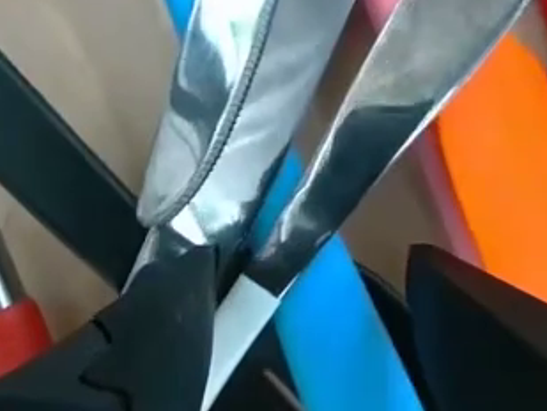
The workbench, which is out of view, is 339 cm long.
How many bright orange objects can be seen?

There is one bright orange object.

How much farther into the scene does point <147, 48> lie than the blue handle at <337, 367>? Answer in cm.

3

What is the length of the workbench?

The workbench is 339 cm long.

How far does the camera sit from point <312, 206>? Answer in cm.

10

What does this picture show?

It is a close-up of shiny metal utensils or tools lying among black, blue, orange and red objects on a brownish surface.

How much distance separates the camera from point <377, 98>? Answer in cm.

10

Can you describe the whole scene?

Several long objects cross over one another on a brownish surface, including two shiny metal pieces in the middle and a bright blue strip beneath them. There is orange and pinkish red at the right and a red piece with a metal shaft at the left. Dark shapes, which may be the gripper's fingers, fill the lower corners.

